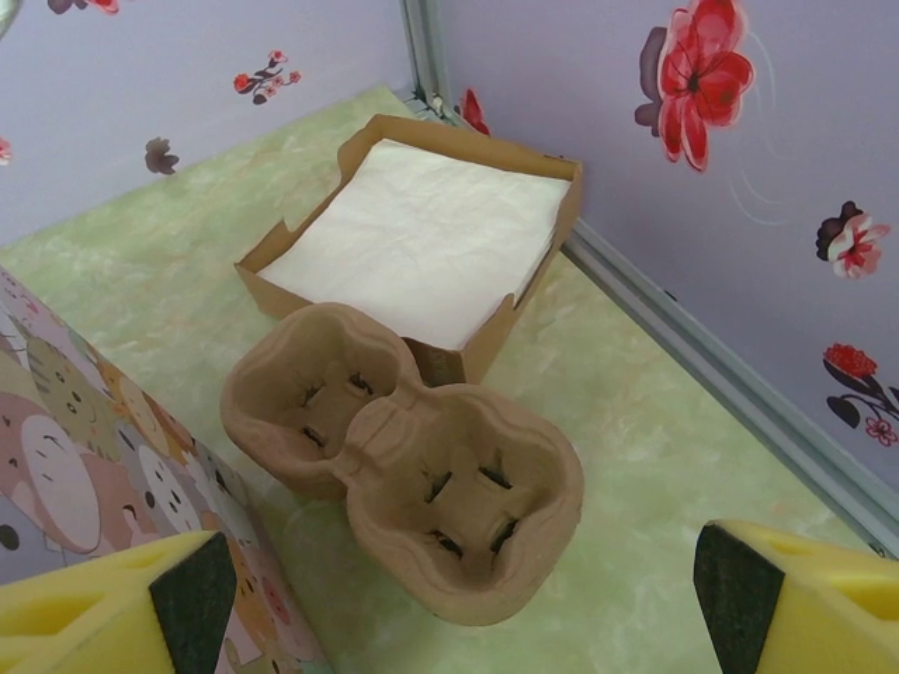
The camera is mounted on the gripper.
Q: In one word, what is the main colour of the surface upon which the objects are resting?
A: Green
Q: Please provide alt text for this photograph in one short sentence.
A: A brown moulded two-cup carrier rests against a shallow cardboard box of white sheets, with yellow gripper fingers in the foreground.
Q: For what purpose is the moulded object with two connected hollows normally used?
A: Carrying drinks
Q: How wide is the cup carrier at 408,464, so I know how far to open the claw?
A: approximately 9.3 cm
